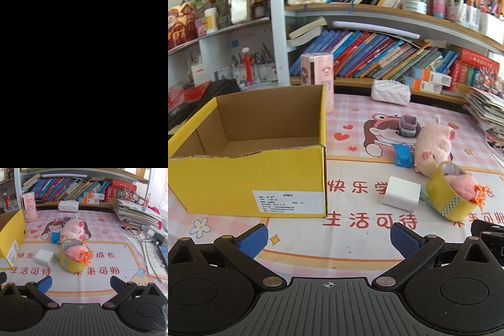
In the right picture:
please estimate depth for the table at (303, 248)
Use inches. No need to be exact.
Roughly 9 in.
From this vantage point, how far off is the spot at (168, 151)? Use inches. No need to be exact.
Roughly 8 in.
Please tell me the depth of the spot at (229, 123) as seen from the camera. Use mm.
Roughly 373 mm.
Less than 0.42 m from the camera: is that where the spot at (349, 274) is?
Yes.
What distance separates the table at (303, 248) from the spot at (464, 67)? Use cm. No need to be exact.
Roughly 85 cm.
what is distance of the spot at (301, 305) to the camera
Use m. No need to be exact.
Roughly 0.05 m.
